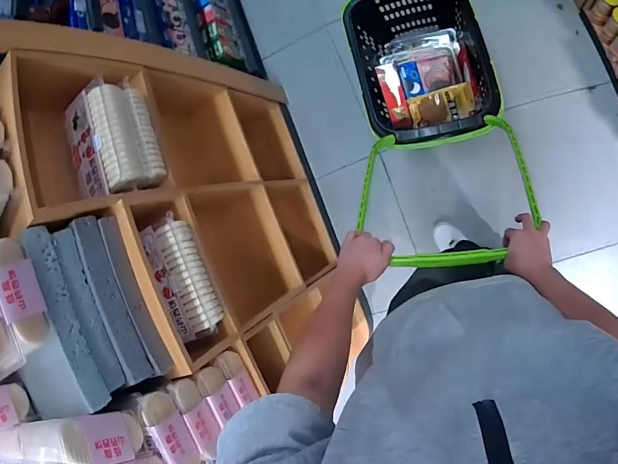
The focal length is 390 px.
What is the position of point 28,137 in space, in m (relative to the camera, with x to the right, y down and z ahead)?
(-0.606, -0.233, 0.675)

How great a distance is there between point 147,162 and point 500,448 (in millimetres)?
760

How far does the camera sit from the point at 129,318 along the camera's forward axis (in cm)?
62.8

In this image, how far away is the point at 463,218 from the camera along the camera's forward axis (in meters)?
1.337

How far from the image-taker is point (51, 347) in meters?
0.505

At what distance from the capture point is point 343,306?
561 mm

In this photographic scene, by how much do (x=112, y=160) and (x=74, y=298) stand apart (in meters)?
0.272

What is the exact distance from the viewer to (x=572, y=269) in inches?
43.13

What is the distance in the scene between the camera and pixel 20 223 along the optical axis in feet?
1.705

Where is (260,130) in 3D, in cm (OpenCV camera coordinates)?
(-18.6, -38.7, 146.0)

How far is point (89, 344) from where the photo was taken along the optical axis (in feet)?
1.783

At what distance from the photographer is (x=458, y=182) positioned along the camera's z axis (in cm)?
134.5

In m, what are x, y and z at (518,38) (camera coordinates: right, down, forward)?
(0.724, -0.746, 1.166)

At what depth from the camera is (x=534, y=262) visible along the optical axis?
53.7 cm
